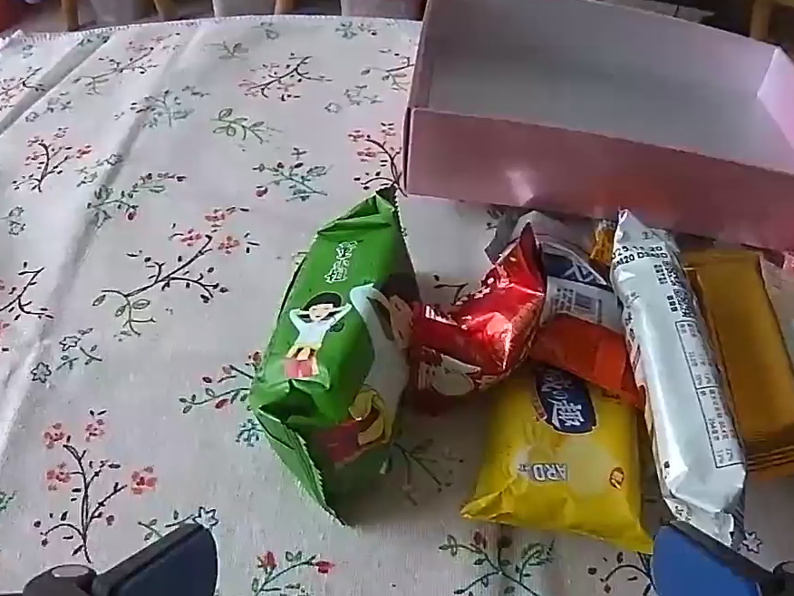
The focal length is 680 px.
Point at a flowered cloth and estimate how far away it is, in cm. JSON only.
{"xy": [9, 387], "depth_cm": 24.3}
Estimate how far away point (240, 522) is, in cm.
22.2
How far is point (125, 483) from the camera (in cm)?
22.6
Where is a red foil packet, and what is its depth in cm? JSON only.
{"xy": [467, 346], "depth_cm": 22.0}
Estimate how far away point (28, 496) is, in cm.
21.7
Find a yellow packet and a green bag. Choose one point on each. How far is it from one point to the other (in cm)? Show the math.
Yellow packet: at (563, 457), depth ≈ 21.6 cm
Green bag: at (331, 379), depth ≈ 19.5 cm
Offset across the image ≈ 7.6 cm
Depth offset = 21.6 - 19.5 = 2.1 cm
Straight-line distance = sqrt(offset across the image^2 + depth offset^2) = sqrt(7.6^2 + 2.1^2) = 7.9 cm
